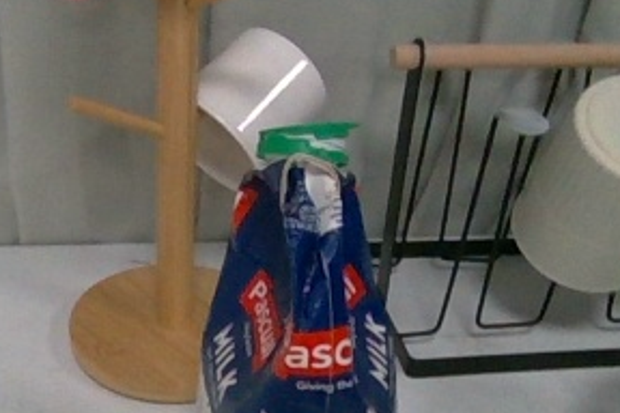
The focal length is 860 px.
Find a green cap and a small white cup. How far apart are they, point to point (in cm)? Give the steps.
Green cap: at (315, 138), depth: about 27.8 cm
Small white cup: at (616, 181), depth: about 40.7 cm
Offset across the image: about 16.4 cm
Depth offset = 40.7 - 27.8 = 12.9 cm
Total distance = sqrt(offset across the image^2 + depth offset^2) = sqrt(16.4^2 + 12.9^2) = 20.9 cm
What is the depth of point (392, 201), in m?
0.508
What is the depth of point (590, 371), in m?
0.507
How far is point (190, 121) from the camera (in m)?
0.442
